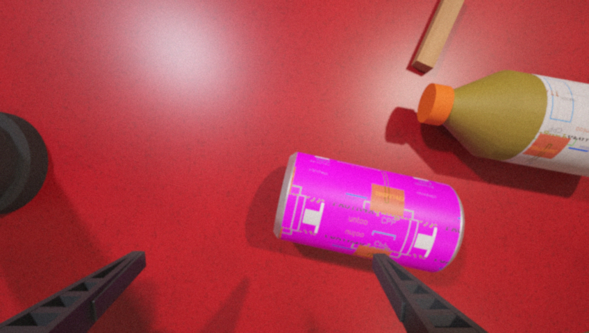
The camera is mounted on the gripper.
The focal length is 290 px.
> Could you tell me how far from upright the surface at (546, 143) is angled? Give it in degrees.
~50 deg
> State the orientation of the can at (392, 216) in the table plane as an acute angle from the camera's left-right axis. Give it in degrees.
~12 deg
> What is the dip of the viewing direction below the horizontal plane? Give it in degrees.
~88 deg
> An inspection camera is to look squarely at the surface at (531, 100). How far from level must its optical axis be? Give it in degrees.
~85 deg
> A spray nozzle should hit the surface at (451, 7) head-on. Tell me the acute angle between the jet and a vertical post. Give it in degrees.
~0 deg
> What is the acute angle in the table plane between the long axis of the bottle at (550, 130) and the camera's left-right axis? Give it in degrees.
~10 deg
